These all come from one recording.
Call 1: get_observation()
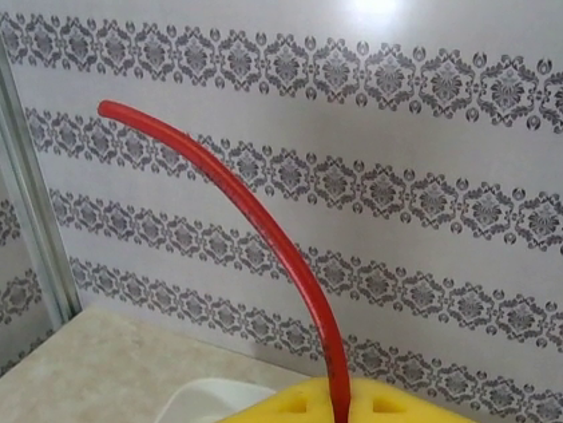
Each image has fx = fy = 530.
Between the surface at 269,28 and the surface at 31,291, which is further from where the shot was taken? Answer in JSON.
{"estimate": "surface at 31,291"}
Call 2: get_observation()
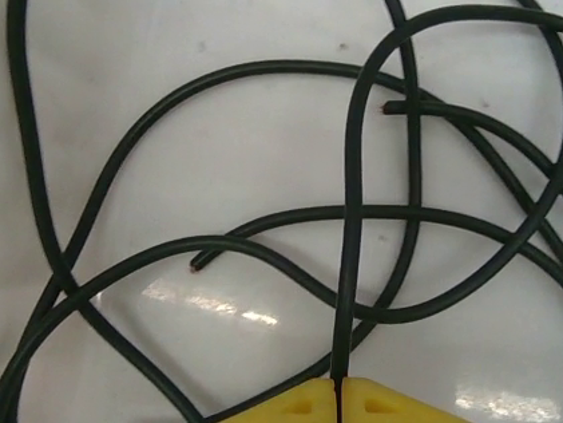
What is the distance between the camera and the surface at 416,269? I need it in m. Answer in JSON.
{"estimate_m": 0.118}
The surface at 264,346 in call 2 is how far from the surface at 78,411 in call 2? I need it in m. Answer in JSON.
{"estimate_m": 0.043}
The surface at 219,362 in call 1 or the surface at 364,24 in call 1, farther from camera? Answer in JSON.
{"estimate": "surface at 219,362 in call 1"}
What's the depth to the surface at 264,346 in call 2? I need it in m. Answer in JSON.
{"estimate_m": 0.120}
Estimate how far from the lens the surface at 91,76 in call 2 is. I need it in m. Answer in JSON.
{"estimate_m": 0.123}
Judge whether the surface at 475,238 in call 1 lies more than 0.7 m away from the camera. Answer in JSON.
{"estimate": false}
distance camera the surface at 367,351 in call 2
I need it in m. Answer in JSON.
{"estimate_m": 0.117}
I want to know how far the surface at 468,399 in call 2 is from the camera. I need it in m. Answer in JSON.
{"estimate_m": 0.114}
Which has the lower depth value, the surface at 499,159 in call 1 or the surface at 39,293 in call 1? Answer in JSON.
{"estimate": "surface at 499,159 in call 1"}
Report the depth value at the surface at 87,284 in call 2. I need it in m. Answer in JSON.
{"estimate_m": 0.119}
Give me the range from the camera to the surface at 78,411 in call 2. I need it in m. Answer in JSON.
{"estimate_m": 0.120}
